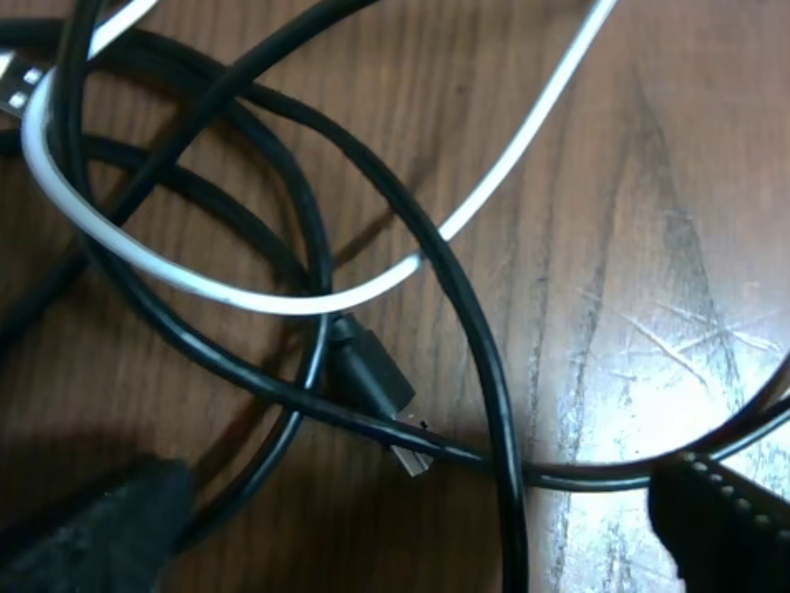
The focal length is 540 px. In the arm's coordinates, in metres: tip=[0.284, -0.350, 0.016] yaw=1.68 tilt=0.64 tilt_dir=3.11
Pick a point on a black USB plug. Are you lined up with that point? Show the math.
Black USB plug: at (370, 382)
Going straight down, the gripper lands at: (408, 469)
Offset right in the image ≈ -0.008 m
Offset up in the image ≈ 0.018 m
Image right, in the arm's axes = (cos(yaw), sin(yaw)) = (cos(1.68), sin(1.68)) = (-0.109, 0.994)
Image up, in the arm's axes = (-sin(yaw), cos(yaw)) = (-0.994, -0.109)
Move = offset right × image right + offset up × image up = -0.008 × (-0.109, 0.994) + 0.018 × (-0.994, -0.109) = (-0.017, -0.010) m
Target = tip + move = (0.284, -0.350) + (-0.017, -0.010) = (0.267, -0.360) m
Distance to move = √((-0.017)² + (-0.010)²) = 0.01972 m
Lined up (within 0.02 m)? 0.01972 < 0.02, so yes
